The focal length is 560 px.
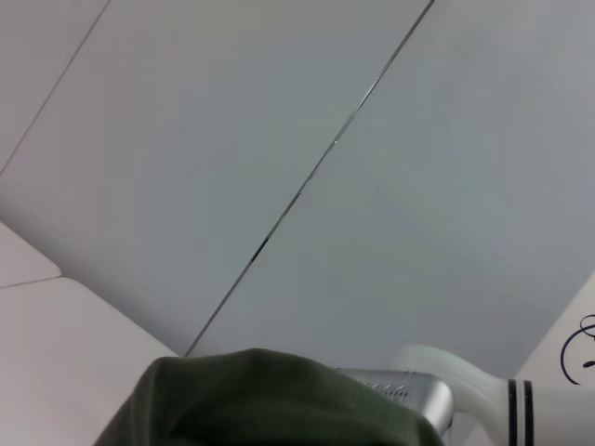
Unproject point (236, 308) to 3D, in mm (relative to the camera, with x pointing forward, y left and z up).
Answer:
(839, 81, -121)

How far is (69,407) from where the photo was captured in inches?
21.76

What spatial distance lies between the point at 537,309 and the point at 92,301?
24.20 inches

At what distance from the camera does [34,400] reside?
0.532 meters

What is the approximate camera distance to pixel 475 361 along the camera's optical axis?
31.06 inches

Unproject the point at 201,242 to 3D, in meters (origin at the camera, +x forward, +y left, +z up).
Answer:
(0.842, 0.134, -0.023)

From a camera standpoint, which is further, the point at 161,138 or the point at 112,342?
the point at 161,138

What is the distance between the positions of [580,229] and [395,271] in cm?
25.1

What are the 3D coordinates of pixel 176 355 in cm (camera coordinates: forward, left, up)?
(80.6, 16.3, -18.3)

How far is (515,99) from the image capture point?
0.776m

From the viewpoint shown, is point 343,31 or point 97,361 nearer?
point 97,361

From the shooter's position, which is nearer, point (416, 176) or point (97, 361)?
point (97, 361)

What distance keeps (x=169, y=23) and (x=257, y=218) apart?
31.4 centimetres

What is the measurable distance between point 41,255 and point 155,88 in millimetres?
295

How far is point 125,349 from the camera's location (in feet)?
2.395

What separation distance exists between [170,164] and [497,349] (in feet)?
1.761

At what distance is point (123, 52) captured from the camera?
0.846 m

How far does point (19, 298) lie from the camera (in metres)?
0.680

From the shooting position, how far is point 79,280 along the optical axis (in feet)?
2.820

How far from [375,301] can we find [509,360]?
0.198 meters

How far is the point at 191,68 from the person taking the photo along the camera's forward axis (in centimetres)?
83.4
